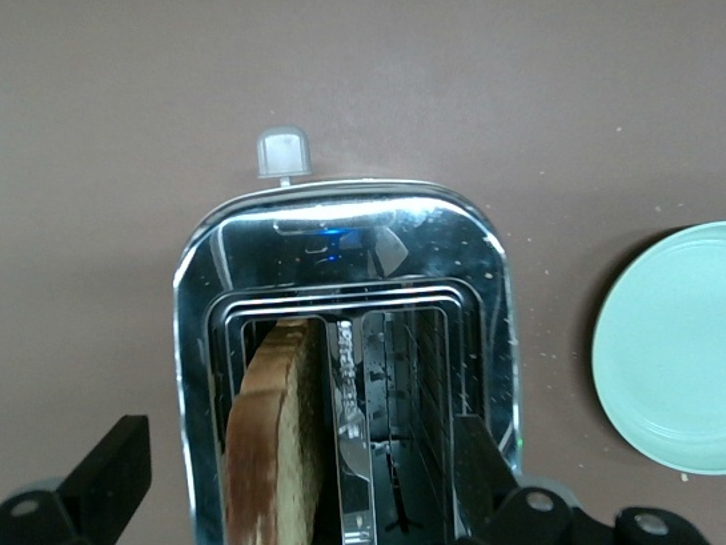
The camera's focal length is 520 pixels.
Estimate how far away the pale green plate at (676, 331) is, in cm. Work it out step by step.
Actual span ≈ 18.7 cm
Edge pixels: (675, 233), (675, 468)
Span in the image = 468 - 233 = 235 px
Distance from the camera = focal length × actual span / span in the image = 520 × 18.7 / 235 = 41.4 cm
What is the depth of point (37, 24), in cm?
38.7
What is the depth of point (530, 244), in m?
0.41
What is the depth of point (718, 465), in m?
0.41
